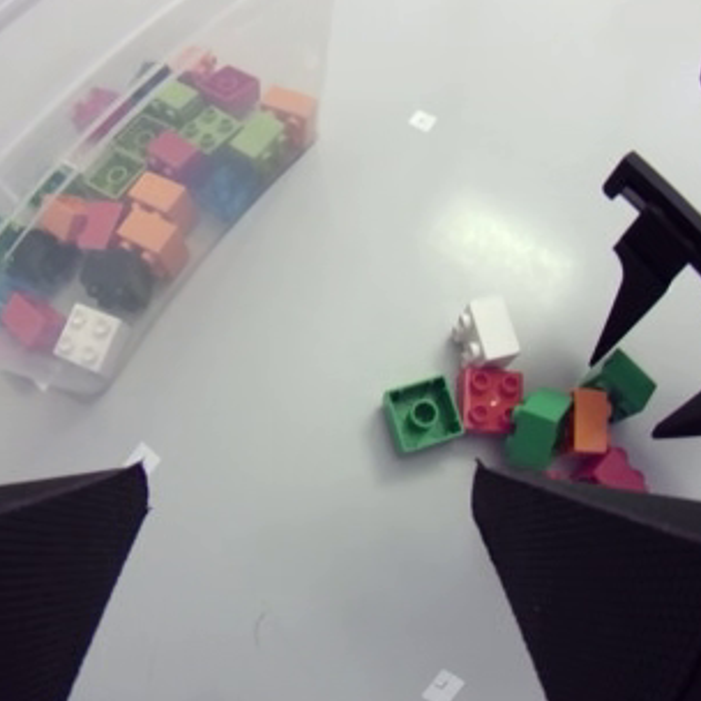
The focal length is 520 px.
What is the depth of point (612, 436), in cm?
25.5
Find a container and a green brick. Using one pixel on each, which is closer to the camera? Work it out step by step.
Container: pixel (61, 127), depth ≈ 12.9 cm
Green brick: pixel (418, 404), depth ≈ 24.7 cm
Depths: 12.9 < 24.7
Closer: container
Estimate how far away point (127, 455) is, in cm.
26.8
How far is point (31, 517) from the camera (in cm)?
6.4
